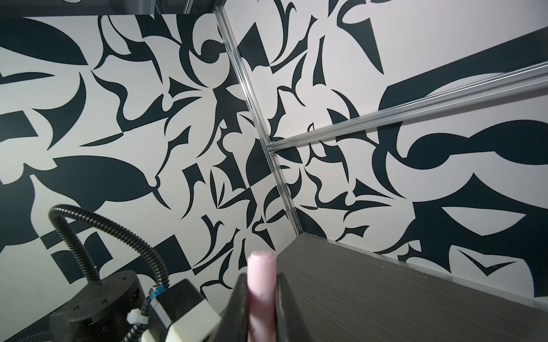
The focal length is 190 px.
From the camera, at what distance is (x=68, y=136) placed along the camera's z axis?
20.22 inches

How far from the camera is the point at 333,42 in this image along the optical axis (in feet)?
1.611

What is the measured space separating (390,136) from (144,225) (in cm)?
74.1

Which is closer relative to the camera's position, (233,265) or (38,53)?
(38,53)

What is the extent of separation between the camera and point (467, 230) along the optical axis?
435 mm

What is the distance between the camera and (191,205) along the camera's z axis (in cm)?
68.3

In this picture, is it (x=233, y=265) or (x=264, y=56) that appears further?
(x=233, y=265)

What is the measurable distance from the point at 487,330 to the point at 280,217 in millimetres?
641

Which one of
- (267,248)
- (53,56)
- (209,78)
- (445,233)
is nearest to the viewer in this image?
(445,233)

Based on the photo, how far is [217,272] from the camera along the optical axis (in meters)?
0.729

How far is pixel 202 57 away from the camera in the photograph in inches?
28.44

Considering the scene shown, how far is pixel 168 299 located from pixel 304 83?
2.013ft

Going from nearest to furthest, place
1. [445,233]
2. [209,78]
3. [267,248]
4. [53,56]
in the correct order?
1. [445,233]
2. [53,56]
3. [209,78]
4. [267,248]

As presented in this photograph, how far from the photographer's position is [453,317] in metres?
0.400

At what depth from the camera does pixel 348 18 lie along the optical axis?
444 mm

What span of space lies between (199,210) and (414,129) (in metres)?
0.669

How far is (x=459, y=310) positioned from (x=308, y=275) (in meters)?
0.360

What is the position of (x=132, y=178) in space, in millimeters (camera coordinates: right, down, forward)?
(-394, 16, 589)

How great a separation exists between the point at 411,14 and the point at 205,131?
623 millimetres

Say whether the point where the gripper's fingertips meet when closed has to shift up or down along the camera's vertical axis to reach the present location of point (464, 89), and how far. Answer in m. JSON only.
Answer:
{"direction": "up", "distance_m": 0.187}

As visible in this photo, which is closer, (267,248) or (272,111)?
(272,111)

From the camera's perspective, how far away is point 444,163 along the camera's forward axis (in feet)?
1.382

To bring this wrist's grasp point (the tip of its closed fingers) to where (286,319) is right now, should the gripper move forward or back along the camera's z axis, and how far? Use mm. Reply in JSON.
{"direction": "back", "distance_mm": 30}

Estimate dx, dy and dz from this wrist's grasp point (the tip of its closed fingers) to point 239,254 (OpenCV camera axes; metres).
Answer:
(-0.090, 0.261, 0.685)

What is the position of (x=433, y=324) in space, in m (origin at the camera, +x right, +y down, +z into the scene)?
(0.364, 0.299, 0.404)

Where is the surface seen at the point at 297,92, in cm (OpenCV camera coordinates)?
(11.9, -24.9, 63.3)

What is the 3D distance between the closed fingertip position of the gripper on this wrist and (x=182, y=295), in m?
0.085
